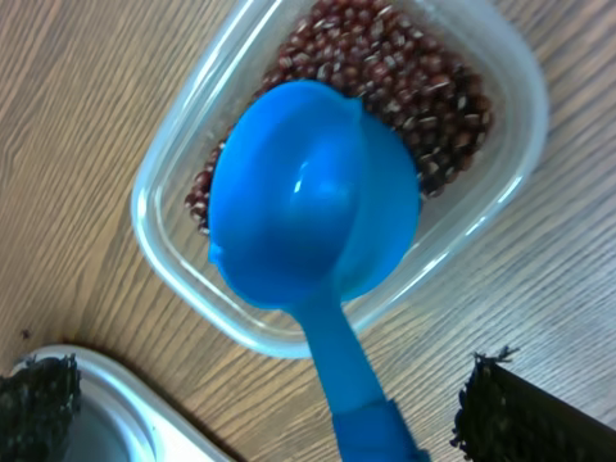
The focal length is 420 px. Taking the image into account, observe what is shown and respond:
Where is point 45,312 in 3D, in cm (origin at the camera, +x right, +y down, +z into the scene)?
(-20.7, 6.4, 31.1)

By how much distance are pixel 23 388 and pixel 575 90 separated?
0.757 ft

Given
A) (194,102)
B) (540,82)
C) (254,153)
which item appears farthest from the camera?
(254,153)

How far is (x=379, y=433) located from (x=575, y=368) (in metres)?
0.18

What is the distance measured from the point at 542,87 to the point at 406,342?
16.7 cm

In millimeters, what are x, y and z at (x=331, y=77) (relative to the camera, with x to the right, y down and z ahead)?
(10, -64, 174)

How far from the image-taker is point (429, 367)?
259 mm

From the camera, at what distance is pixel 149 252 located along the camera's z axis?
17.9 centimetres

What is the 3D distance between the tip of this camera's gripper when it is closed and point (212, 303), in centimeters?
9.9

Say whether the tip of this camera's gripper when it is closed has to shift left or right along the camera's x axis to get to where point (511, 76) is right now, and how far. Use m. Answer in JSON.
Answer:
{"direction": "right", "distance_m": 0.071}

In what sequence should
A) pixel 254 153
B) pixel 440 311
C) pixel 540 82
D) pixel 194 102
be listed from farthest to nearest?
pixel 440 311 → pixel 254 153 → pixel 194 102 → pixel 540 82

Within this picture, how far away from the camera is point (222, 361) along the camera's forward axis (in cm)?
29.1

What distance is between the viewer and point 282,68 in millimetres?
178

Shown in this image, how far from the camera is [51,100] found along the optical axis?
0.25 meters

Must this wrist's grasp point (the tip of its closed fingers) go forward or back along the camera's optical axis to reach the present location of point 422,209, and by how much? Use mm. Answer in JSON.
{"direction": "forward", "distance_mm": 81}

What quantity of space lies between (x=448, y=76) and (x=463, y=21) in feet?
0.09

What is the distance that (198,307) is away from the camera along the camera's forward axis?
18.6cm

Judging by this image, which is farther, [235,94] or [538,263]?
[538,263]

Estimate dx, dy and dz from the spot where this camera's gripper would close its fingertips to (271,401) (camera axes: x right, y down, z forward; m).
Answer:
(-0.019, 0.086, 0.199)

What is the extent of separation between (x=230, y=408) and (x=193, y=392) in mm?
31

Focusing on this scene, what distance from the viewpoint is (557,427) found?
70 millimetres

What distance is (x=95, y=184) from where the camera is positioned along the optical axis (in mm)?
262

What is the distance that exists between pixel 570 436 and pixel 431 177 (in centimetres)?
11.7

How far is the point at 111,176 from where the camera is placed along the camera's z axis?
258 mm

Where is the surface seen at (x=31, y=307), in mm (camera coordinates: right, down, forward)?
(-220, 61, 313)

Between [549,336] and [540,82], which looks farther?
[549,336]
